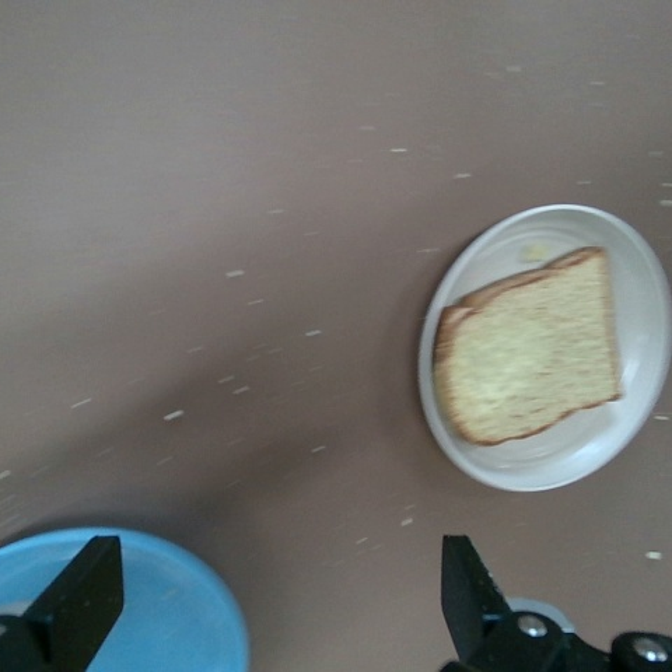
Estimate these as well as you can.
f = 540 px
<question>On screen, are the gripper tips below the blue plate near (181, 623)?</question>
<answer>no</answer>
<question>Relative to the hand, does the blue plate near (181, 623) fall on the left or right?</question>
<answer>left</answer>
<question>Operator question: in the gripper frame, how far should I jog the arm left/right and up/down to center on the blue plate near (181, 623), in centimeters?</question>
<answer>left 7.8 / down 13.5</answer>
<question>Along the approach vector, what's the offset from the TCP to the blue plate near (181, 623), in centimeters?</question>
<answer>17.2</answer>
